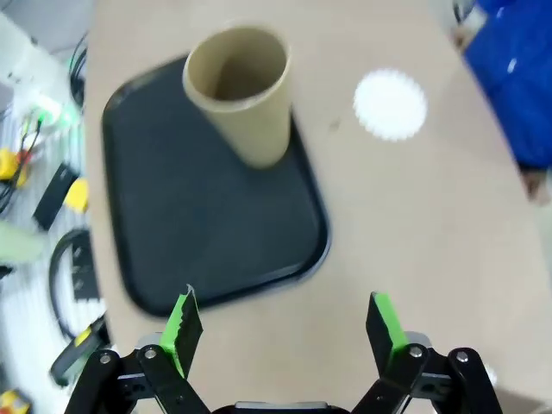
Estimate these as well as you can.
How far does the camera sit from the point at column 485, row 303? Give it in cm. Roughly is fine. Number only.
32

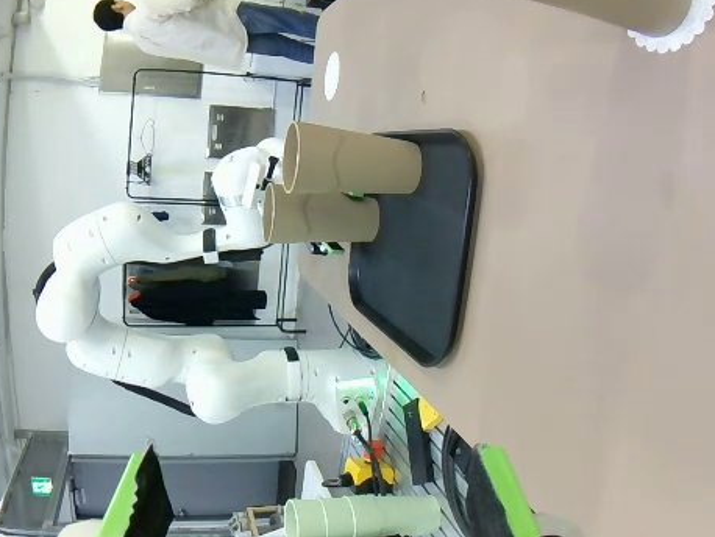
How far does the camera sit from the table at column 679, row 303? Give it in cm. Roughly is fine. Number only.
32

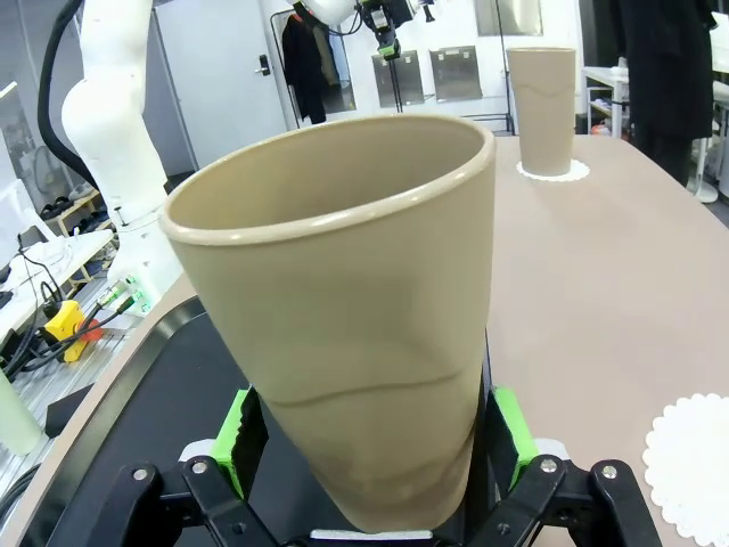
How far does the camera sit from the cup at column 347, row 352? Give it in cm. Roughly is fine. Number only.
8

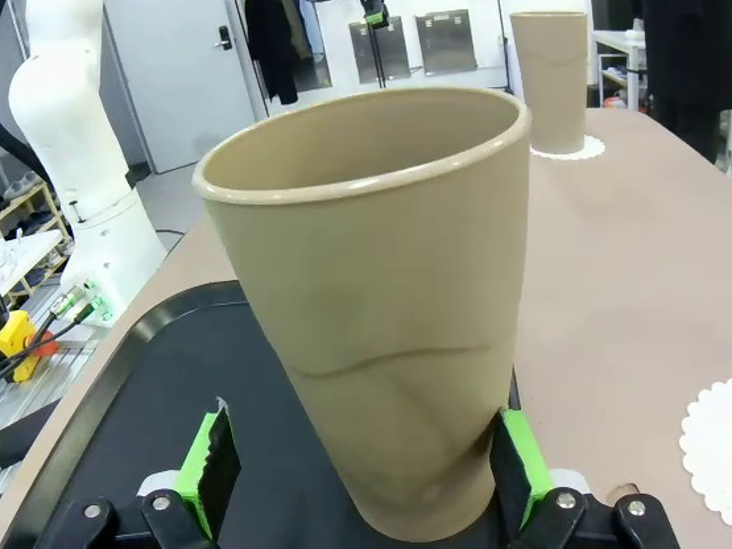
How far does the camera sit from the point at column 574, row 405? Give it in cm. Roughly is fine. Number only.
22

